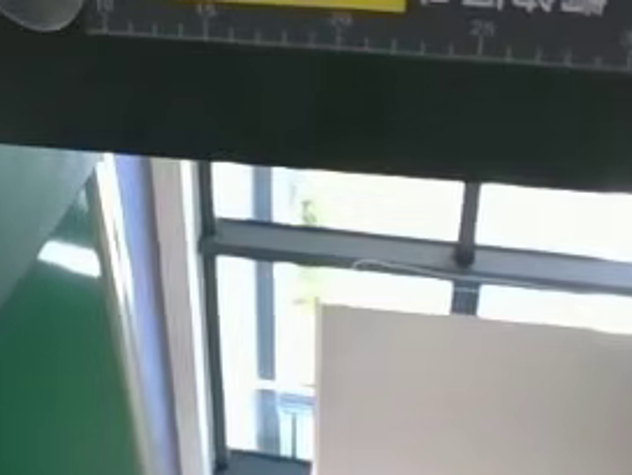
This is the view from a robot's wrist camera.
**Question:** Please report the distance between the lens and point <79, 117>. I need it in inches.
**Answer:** 11.9

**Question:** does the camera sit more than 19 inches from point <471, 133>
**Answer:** no

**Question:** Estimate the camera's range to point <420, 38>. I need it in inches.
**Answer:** 10.7

